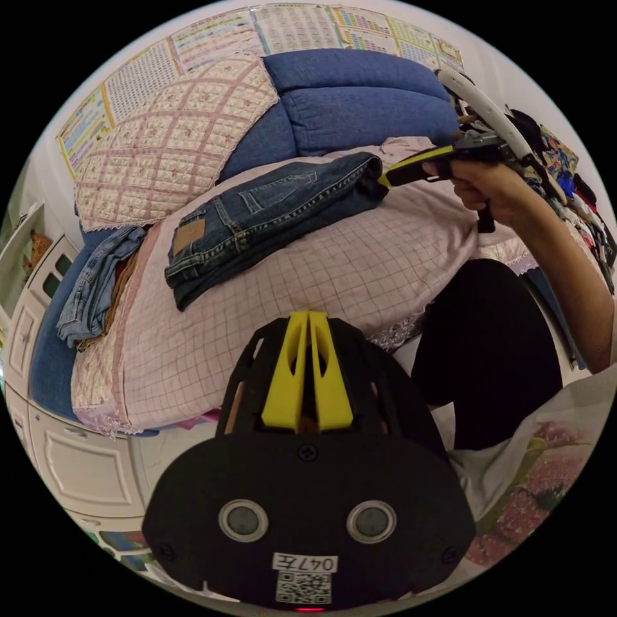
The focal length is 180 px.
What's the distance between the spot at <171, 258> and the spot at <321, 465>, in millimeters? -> 433
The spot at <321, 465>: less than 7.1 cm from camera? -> Yes
